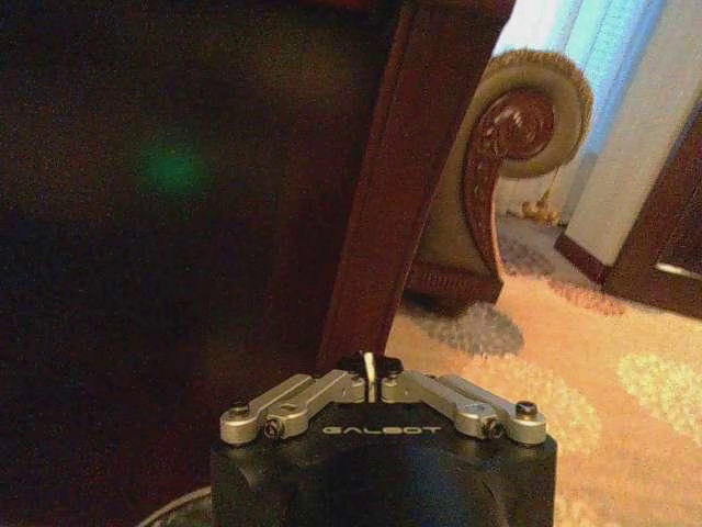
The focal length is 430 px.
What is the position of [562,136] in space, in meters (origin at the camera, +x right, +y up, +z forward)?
(0.531, 0.323, 1.051)

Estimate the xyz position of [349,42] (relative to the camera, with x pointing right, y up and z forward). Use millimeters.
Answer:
(2, 163, 308)

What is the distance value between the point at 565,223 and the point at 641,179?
36.25 inches

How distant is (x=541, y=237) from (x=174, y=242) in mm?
2453

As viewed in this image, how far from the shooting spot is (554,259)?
214.6 cm

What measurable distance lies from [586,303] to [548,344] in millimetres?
504

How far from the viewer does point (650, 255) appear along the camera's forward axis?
5.716 ft

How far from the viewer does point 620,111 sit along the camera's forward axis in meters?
1.928

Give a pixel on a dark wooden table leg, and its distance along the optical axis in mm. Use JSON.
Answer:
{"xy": [378, 198], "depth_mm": 377}

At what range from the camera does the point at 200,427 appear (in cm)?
48.0

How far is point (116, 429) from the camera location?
0.464 m

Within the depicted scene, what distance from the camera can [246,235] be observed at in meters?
0.393

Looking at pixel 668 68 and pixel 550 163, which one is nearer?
pixel 550 163

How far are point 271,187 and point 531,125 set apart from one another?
87.8 cm

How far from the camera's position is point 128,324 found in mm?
413

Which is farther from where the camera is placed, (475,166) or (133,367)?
(475,166)

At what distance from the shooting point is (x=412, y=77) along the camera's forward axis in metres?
0.304

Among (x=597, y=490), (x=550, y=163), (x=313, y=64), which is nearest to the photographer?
(x=313, y=64)
